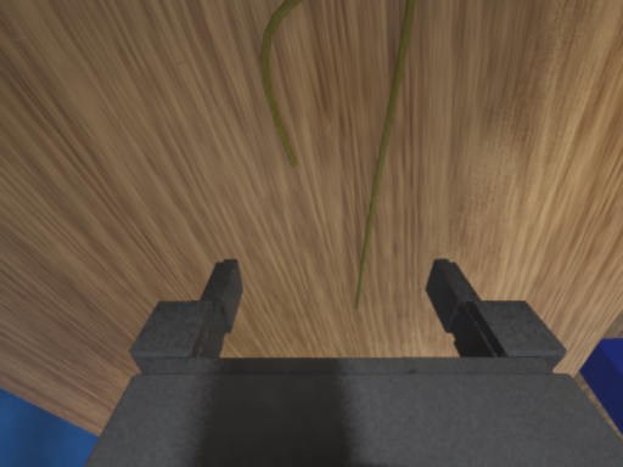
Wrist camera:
[request] I wonder if the point at (129, 310) is further away from the camera than the point at (560, 252). (Y/N)
[reply] Y.
[request] The point at (581, 39) or the point at (89, 355), farther from camera?
[reply] The point at (89, 355).
[request] From the camera, how far is the point at (79, 386)? A rough figure will do. Say it as you would aloud.
[reply] Forty-eight centimetres.
